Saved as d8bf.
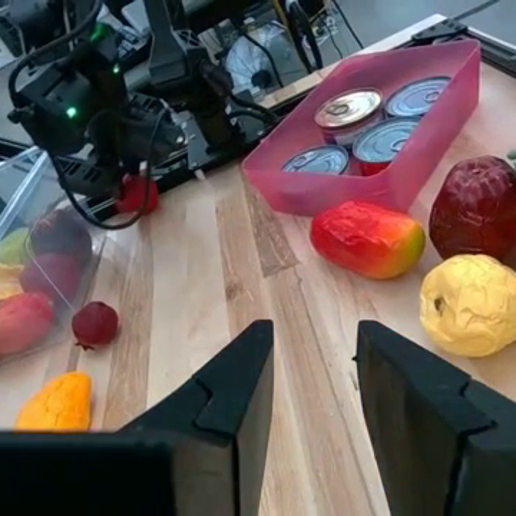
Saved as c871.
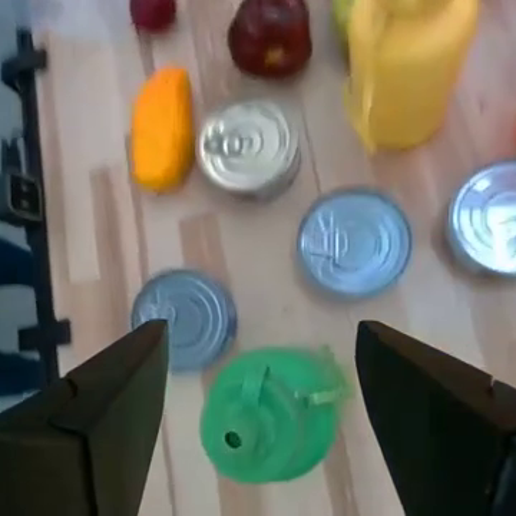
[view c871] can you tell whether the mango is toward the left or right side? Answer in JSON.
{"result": "left"}
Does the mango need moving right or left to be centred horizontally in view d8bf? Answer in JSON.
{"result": "left"}
